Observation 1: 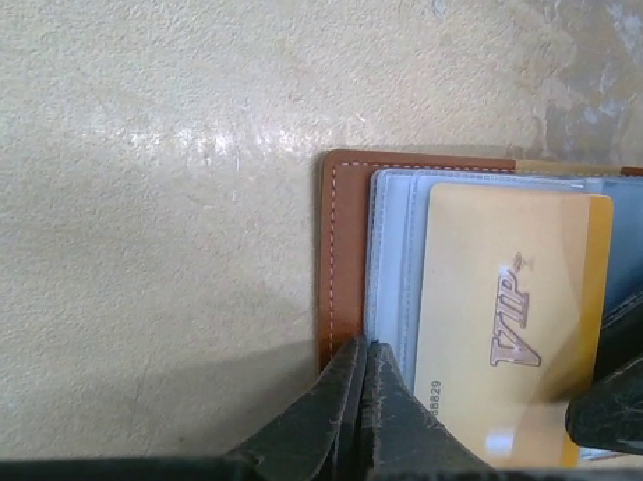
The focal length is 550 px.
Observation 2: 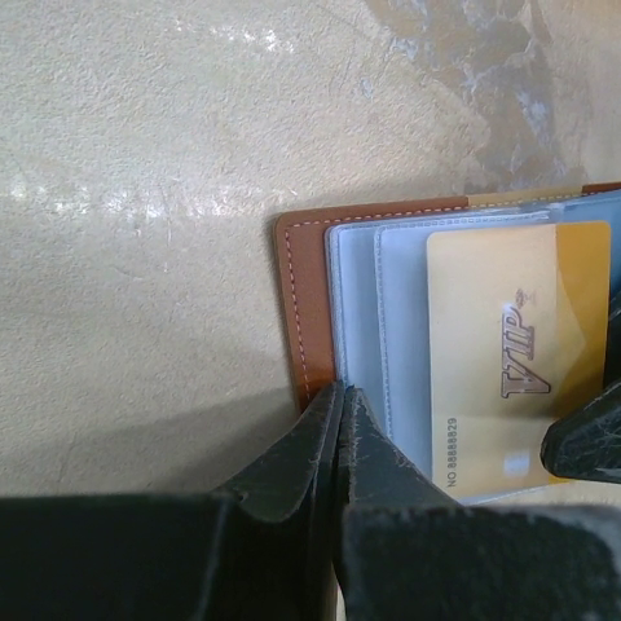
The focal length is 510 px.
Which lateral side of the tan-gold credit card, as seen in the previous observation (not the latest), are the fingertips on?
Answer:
left
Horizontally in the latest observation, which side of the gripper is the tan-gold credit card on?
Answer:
right
